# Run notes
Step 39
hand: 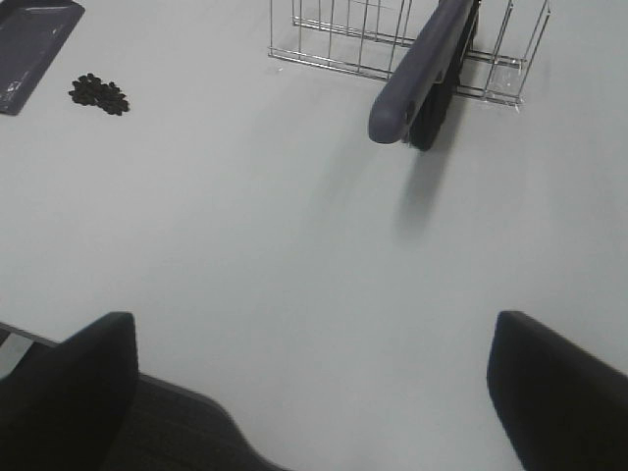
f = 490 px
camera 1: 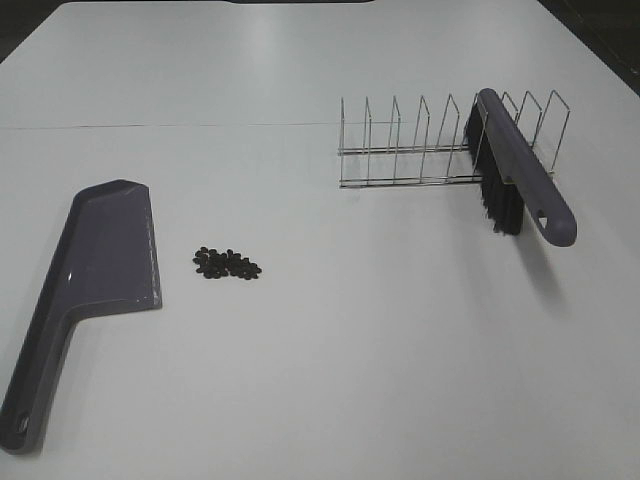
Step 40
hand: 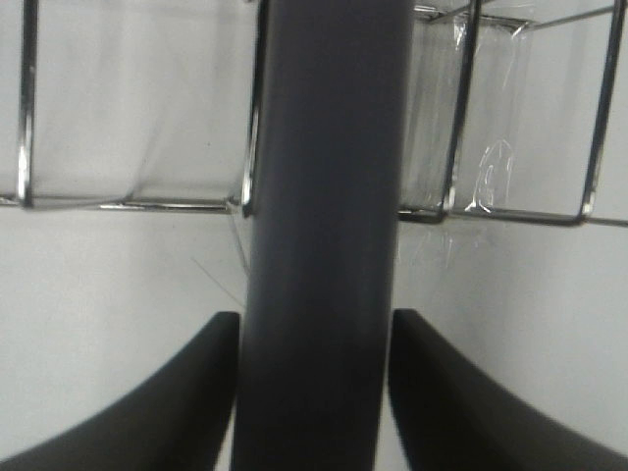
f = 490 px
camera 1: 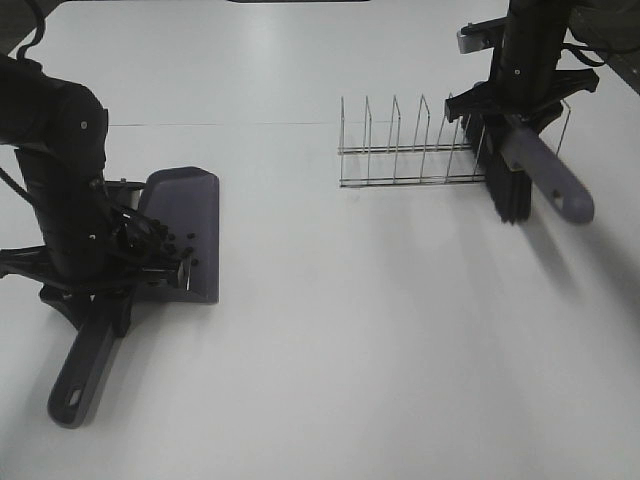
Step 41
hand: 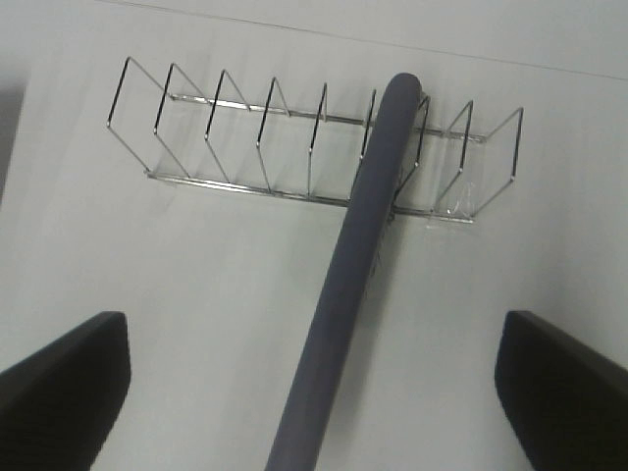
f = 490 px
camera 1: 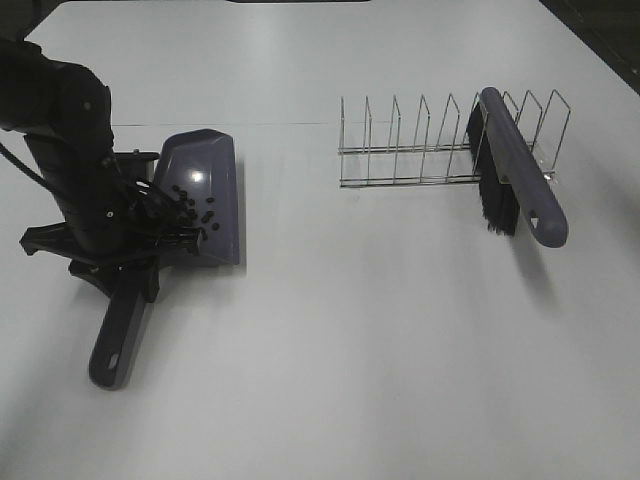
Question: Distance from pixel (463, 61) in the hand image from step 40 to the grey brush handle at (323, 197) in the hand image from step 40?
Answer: 5 inches

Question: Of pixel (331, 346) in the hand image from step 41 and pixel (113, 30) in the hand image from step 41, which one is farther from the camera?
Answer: pixel (113, 30) in the hand image from step 41

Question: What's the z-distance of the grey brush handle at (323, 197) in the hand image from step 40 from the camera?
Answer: 4 inches

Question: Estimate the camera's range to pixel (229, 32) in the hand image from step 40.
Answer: 7 inches

